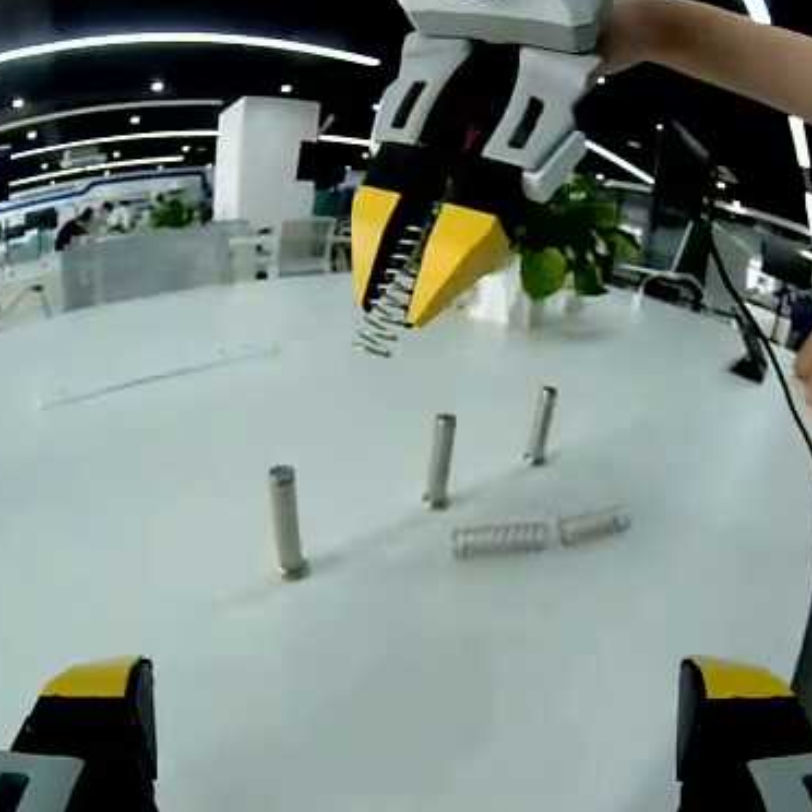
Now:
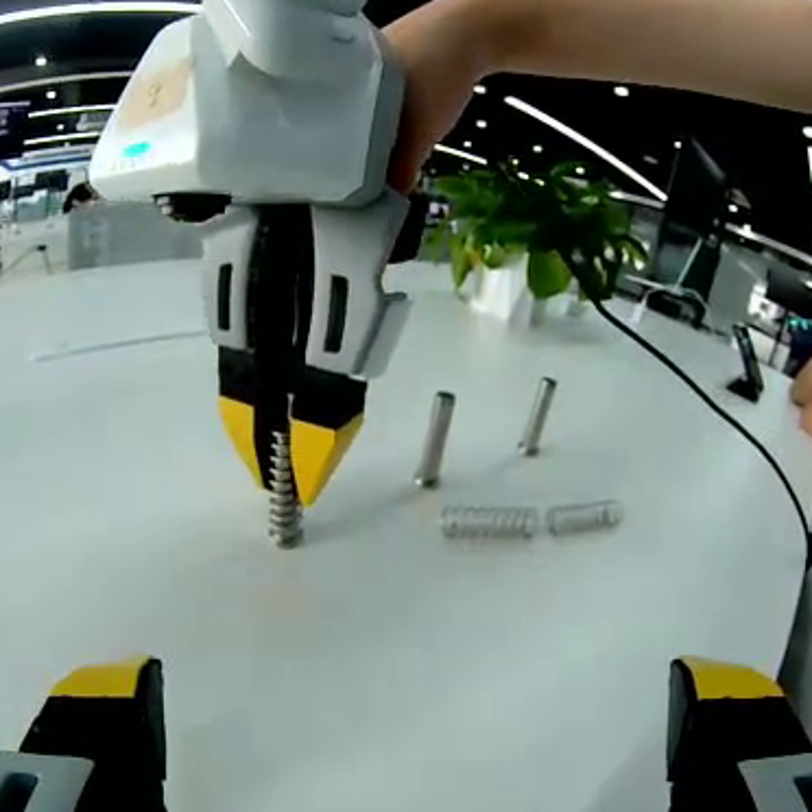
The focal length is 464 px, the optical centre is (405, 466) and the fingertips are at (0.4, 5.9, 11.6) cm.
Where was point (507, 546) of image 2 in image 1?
[518, 561]
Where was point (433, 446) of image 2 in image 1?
[438, 468]
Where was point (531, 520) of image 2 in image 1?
[541, 533]
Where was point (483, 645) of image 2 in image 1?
[497, 664]
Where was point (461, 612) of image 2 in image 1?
[474, 633]
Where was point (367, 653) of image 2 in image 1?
[381, 681]
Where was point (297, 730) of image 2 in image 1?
[313, 758]
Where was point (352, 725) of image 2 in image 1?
[367, 752]
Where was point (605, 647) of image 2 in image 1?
[618, 656]
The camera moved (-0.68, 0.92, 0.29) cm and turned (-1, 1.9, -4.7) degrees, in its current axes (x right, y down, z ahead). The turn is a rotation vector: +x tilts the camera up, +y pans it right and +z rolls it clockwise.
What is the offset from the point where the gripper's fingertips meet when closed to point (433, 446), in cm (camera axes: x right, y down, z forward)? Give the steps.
Same point in image 1: (438, 468)
Lens distortion: small
Without the rotation = (438, 468) rotated by (1, -1.9, 4.7) degrees = (423, 462)
Shift in y = 462 - 446 = 16 px
Pixels from centre = 462 - 466 = -4 px
Depth = (focal length * move down - pixels from centre * move ahead) / shift = (464 * 0.92 - (-4) * 0.29) / 16 = (426.88 - (-1.16)) / 16 = 428.04 / 16 = 26.8 cm
Right of the camera = (x - centre x) * depth / focal length = (433 - 405) * 26.8 / 464 = 1.6 cm
Down from the camera = (y - centre y) * depth / focal length = (446 - 466) * 26.8 / 464 = -1.2 cm
From the fingertips = (right, down, depth) - fingertips = (1.6, -1.2, 26.8) - (0.4, 5.9, 11.6) = (1.2, -7.1, 15.2) cm
Between the fingers? no
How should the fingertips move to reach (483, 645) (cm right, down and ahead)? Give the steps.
Same point in image 1: (497, 664)
Lens distortion: large, but it has little effect on this depth
Without the rotation = (497, 664) rotated by (1, -1.9, 4.7) degrees = (465, 660)
Shift in x = 465 - 483 = -18 px
Pixels from centre = 465 - 405 = 60 px
Depth = (focal length * move right - pixels from centre * move ahead) / shift = (464 * (-0.68) - 60 * 0.29) / (-18) = (-315.52 - 17.4) / (-18) = -332.92 / (-18) = 18.5 cm
Right of the camera ~ 3.3 cm
Down from the camera ~ 7.6 cm
From the fingertips = (right, down, depth) - fingertips = (3.3, 7.6, 18.5) - (0.4, 5.9, 11.6) = (2.9, 1.7, 6.9) cm
Between the fingers? no
